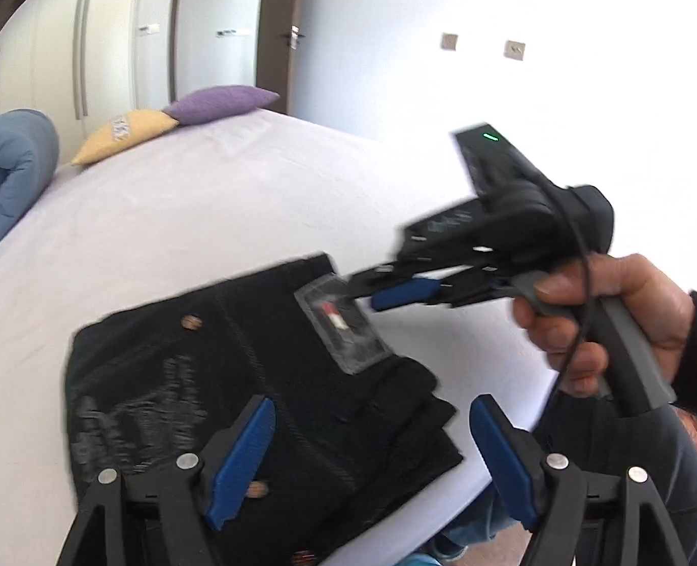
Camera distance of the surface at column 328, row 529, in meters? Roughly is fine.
0.12 meters
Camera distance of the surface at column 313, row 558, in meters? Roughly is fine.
0.11 meters
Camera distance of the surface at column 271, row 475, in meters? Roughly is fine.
0.14 meters
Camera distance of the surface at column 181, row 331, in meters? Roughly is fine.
0.20 meters
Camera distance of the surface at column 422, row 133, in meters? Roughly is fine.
1.47 meters
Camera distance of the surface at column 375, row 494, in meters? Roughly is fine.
0.14 meters
